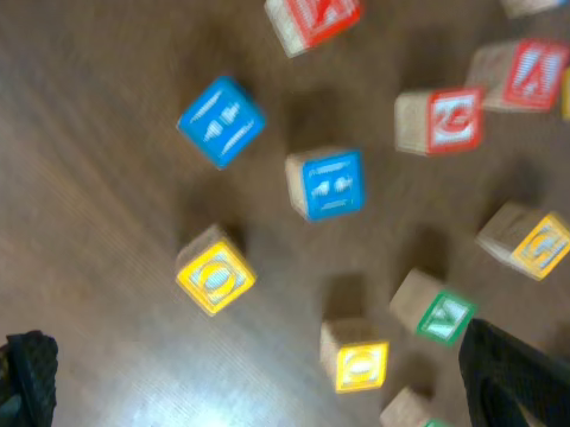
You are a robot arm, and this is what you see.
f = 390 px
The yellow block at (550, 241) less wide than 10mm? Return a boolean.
False
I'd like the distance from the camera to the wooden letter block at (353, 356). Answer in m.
Around 0.226m.
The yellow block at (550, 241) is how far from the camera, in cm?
The depth is 22.3cm.
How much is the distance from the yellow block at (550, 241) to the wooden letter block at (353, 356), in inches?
Roughly 5.2in in a straight line.
